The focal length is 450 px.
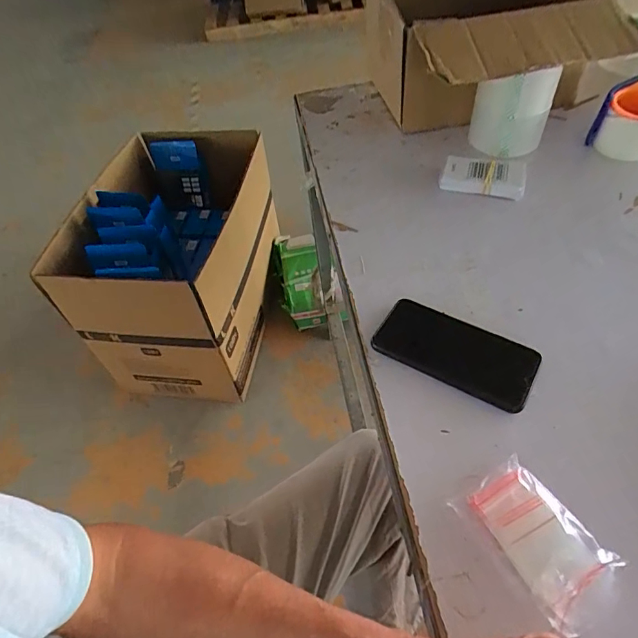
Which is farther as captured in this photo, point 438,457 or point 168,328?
point 168,328

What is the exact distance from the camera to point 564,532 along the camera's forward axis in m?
0.346

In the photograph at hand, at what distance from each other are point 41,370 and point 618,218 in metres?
1.809

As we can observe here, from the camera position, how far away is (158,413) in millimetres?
1355

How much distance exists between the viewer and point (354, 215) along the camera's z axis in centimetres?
64.0

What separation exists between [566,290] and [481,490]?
0.275 meters

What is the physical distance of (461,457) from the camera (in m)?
0.401

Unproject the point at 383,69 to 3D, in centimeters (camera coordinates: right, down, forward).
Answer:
(13.3, -51.2, 92.5)

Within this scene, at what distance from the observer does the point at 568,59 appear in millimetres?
644

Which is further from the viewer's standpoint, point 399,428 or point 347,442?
point 347,442

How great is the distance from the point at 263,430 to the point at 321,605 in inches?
39.31

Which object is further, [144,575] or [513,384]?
[513,384]

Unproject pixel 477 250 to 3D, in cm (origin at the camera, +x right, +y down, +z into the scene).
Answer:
(20.3, -8.8, 57.5)

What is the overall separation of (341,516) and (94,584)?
309 millimetres

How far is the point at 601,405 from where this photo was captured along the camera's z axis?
423mm

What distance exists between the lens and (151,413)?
4.448ft

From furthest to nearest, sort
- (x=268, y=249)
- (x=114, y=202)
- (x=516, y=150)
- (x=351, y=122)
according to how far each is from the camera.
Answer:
(x=268, y=249) → (x=114, y=202) → (x=351, y=122) → (x=516, y=150)

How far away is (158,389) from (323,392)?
1.634 feet

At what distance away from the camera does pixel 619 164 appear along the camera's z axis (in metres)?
0.684

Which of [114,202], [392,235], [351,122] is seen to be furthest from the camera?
[114,202]

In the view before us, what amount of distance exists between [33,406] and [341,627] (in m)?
1.683

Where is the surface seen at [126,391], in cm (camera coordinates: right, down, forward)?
(-59.7, 22.5, 139.9)

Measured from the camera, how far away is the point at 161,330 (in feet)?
3.605
